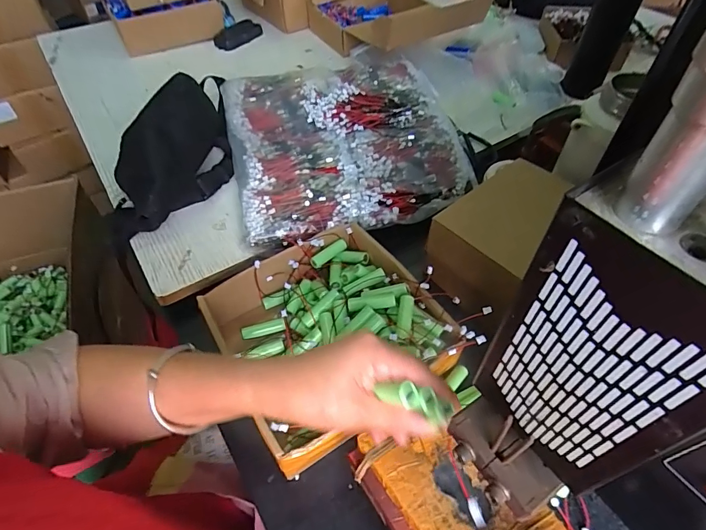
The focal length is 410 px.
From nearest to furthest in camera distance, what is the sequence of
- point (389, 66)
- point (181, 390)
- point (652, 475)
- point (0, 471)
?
1. point (0, 471)
2. point (181, 390)
3. point (652, 475)
4. point (389, 66)

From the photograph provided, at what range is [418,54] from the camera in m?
0.76

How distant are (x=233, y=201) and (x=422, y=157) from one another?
10.40 inches

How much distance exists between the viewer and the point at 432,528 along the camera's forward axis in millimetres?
273

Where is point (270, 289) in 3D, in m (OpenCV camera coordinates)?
(-0.098, 0.029, 0.493)

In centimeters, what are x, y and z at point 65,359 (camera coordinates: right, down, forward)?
(-22.1, 7.2, 31.8)

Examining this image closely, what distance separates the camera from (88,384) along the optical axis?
1.008 feet

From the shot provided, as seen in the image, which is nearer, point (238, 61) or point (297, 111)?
point (297, 111)

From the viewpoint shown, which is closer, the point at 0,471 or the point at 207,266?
the point at 0,471

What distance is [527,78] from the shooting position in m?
0.73

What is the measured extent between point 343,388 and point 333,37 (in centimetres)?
81.6

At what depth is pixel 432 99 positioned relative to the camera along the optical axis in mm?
641

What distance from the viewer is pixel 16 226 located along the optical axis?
721mm

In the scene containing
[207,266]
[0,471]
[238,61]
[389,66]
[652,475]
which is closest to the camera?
[0,471]

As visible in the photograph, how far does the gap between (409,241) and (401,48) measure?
390 millimetres

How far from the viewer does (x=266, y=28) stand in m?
0.94

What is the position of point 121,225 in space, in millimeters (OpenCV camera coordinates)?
(-292, -50, 524)

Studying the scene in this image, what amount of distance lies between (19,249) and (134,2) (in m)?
0.62

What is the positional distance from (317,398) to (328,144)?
15.53 inches

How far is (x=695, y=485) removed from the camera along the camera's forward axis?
0.27 m

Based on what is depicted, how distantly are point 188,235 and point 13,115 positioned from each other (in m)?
1.29

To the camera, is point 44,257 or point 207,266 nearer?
point 207,266

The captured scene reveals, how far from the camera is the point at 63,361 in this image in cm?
31.6
